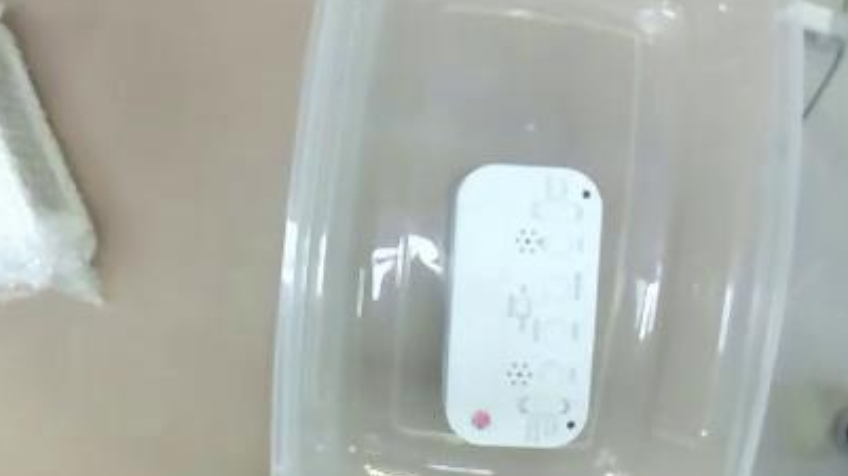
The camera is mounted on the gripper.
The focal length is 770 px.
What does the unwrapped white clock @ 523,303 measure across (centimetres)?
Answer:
7.1 centimetres
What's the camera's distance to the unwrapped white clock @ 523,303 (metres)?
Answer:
0.361 metres
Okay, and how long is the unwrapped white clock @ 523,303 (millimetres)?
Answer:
133 millimetres
